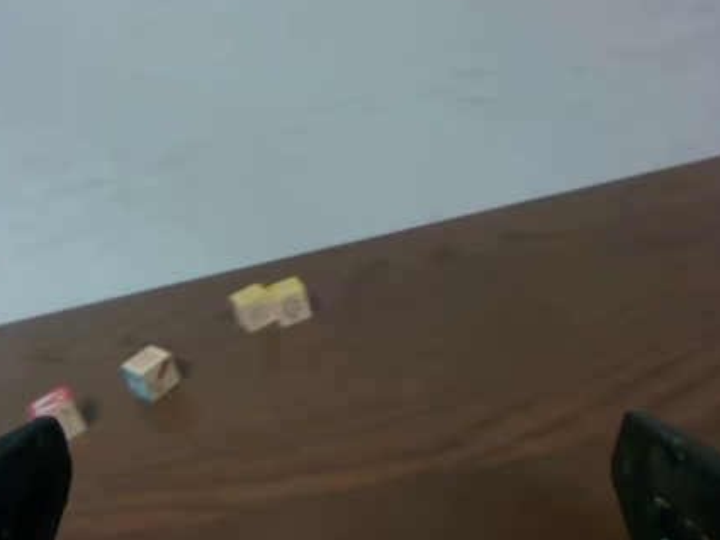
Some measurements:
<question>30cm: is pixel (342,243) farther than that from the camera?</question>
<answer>Yes.</answer>
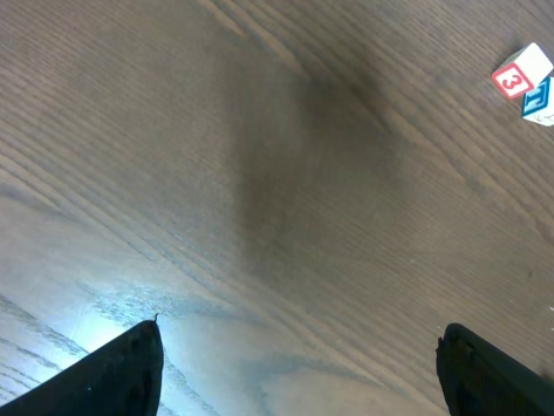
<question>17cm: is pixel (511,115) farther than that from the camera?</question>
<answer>Yes.</answer>
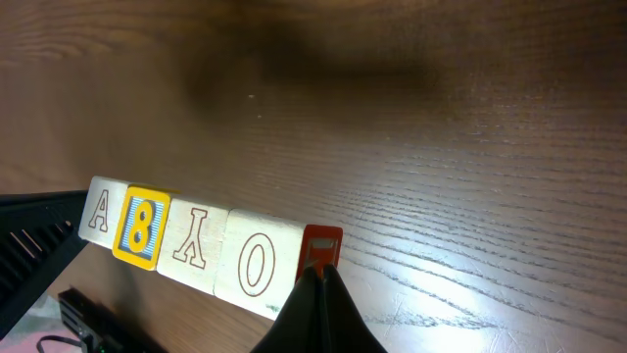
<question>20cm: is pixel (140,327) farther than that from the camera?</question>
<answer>Yes.</answer>
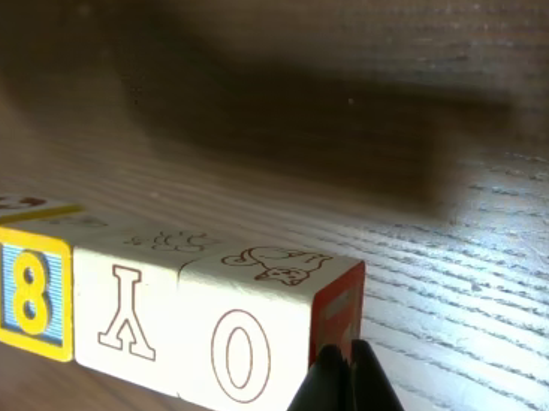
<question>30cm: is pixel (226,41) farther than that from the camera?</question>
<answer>No.</answer>
